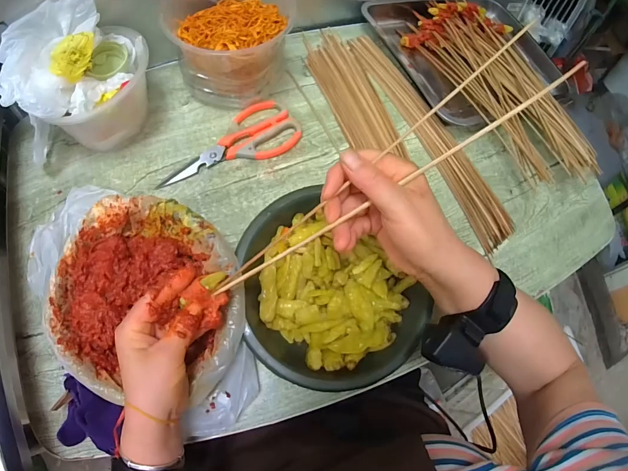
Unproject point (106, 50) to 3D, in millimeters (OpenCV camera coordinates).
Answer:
(-277, -257, 399)

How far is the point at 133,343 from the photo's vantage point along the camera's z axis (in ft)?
0.871

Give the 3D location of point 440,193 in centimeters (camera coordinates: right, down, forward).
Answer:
(17.7, -5.6, 48.8)

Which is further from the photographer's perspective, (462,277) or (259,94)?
(259,94)

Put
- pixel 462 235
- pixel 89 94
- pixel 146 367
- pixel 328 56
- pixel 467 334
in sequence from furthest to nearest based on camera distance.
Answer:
pixel 328 56
pixel 462 235
pixel 89 94
pixel 467 334
pixel 146 367

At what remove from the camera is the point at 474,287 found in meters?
0.278

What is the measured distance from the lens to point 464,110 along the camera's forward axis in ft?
1.819

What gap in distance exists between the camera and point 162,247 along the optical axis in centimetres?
36.6

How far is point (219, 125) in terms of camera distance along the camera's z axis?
19.10 inches

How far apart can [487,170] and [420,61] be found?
234 millimetres

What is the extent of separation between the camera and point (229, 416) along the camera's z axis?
1.098ft

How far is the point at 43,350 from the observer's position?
34.9 centimetres

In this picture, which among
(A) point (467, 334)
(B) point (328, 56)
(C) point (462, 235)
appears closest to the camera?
(A) point (467, 334)

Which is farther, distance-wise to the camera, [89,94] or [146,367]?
[89,94]

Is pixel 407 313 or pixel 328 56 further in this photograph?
pixel 328 56

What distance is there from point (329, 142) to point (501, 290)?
309 millimetres

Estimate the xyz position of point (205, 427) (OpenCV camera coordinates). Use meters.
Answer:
(-0.104, 0.202, 0.332)

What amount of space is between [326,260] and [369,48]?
38.4cm

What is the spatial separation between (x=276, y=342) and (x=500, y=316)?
0.753ft

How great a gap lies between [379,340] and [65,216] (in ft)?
1.289

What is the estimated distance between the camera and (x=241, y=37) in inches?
15.46

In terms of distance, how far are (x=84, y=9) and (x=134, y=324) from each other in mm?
383

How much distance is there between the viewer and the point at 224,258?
0.350 metres
